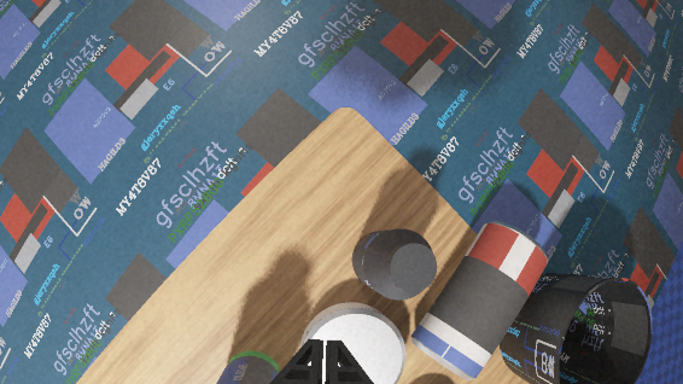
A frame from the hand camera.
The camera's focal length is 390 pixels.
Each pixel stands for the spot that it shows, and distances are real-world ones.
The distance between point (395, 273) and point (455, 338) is 88 millimeters.
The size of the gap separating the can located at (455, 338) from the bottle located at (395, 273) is 28 millimeters.
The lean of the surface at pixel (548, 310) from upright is 1 deg.
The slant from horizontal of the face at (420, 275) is 0 deg.
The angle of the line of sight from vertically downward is 9 deg.
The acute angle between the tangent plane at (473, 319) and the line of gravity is 68 deg.
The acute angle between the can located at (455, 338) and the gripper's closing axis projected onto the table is 57 deg.
